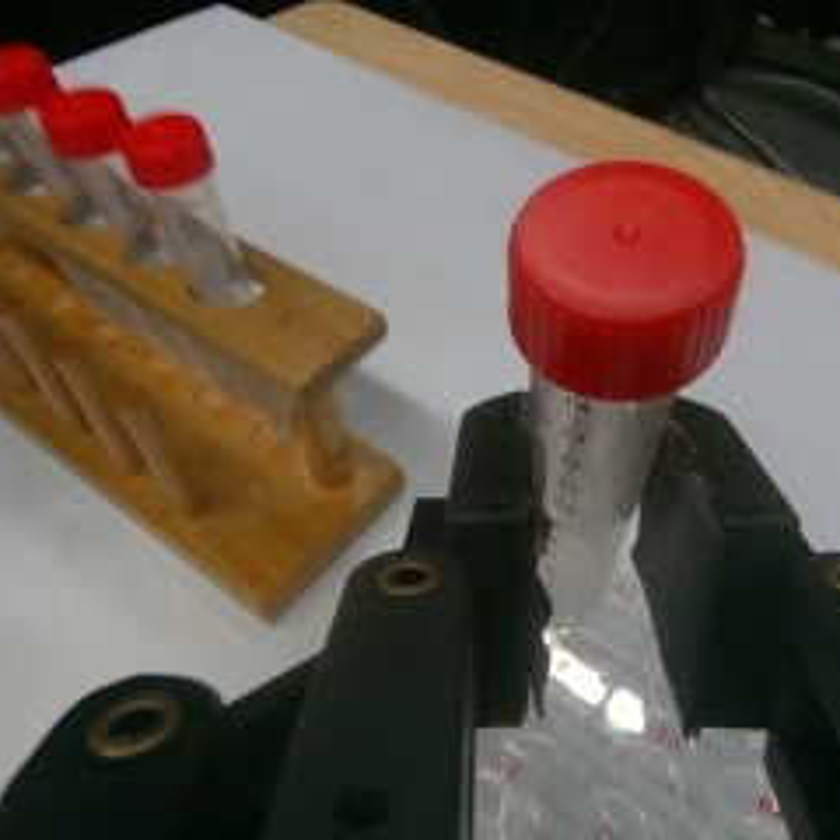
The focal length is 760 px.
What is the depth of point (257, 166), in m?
0.415
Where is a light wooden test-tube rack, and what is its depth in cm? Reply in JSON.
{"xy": [211, 446], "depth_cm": 27.0}
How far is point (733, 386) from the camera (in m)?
0.323
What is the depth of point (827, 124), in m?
1.723
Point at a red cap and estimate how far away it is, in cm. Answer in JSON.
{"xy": [624, 236], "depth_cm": 6.6}
